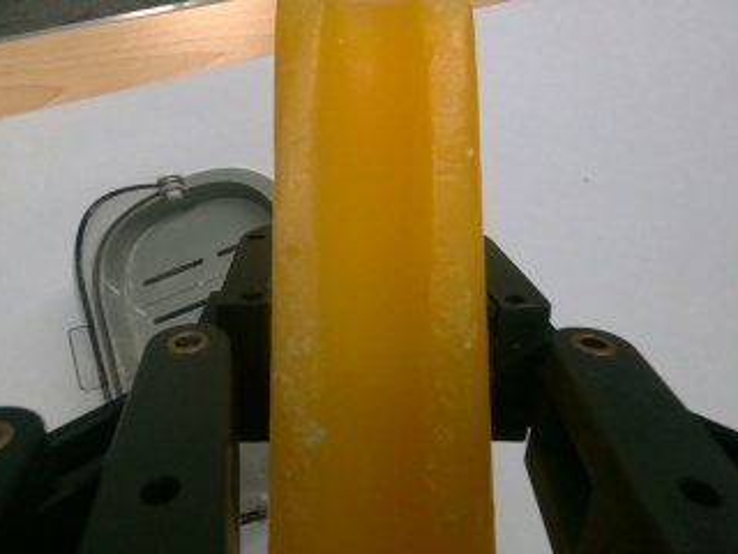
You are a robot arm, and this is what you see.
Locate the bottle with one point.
Not visible.
